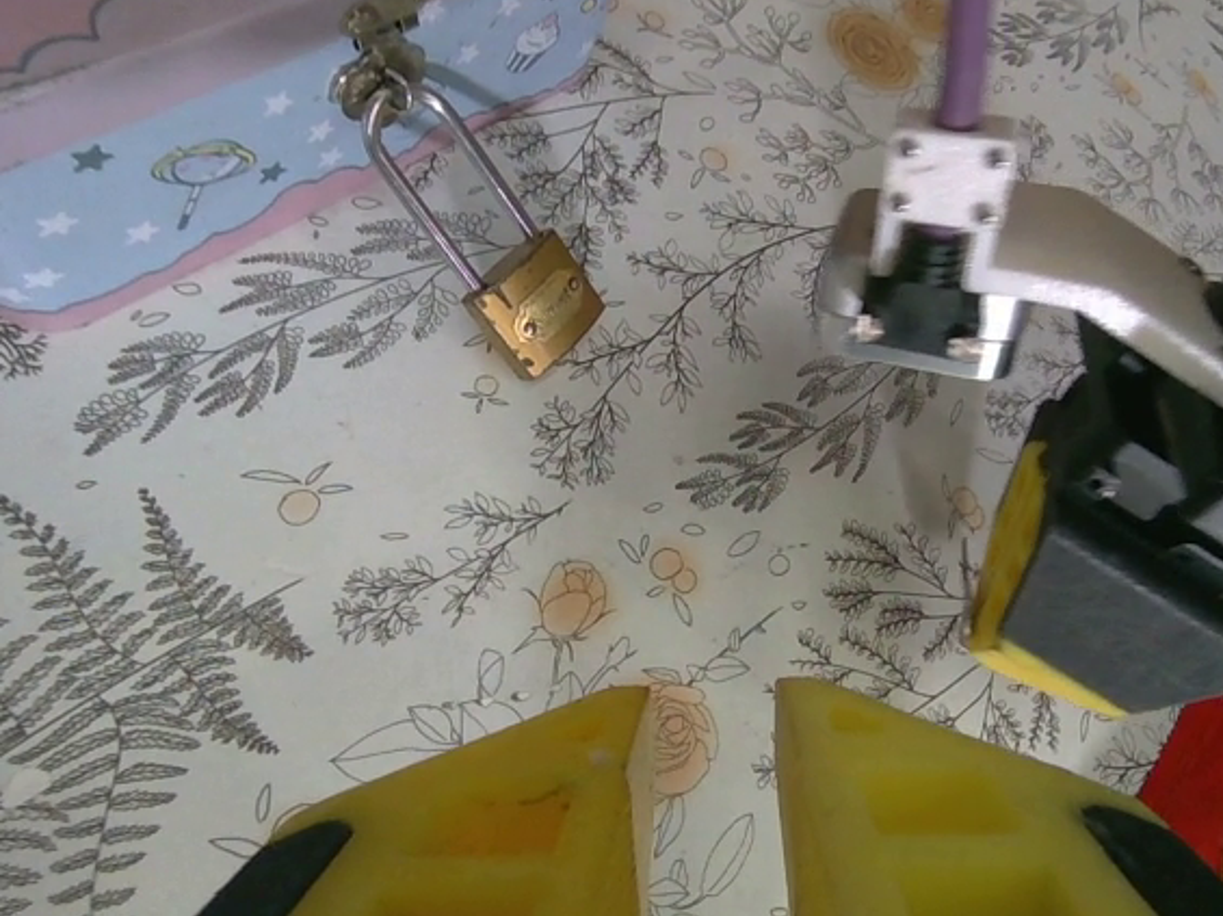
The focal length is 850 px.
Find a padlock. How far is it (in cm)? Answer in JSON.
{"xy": [535, 304], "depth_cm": 20.6}
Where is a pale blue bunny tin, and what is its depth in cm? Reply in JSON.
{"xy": [169, 44], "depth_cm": 13.6}
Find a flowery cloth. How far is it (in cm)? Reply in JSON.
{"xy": [314, 553], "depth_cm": 18.5}
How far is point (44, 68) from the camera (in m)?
0.126
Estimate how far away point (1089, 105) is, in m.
0.361
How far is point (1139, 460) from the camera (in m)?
0.155
